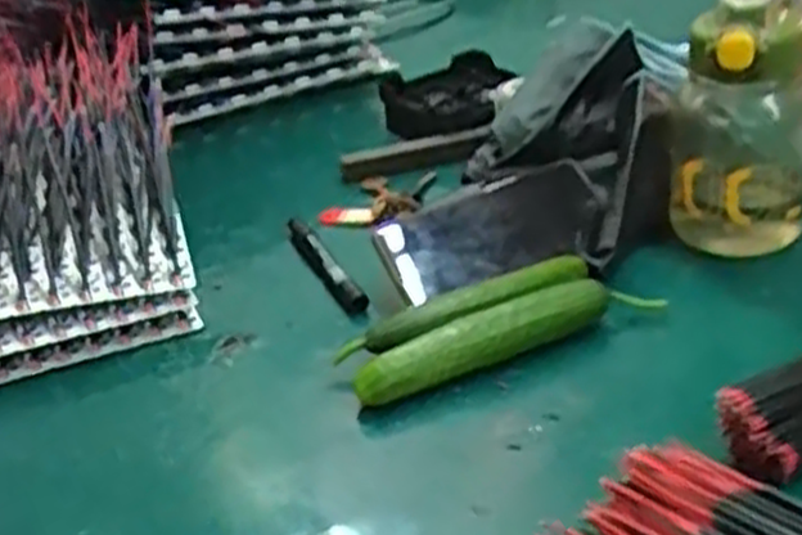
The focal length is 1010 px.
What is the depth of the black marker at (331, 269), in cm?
72.7
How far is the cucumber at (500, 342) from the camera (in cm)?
60.9
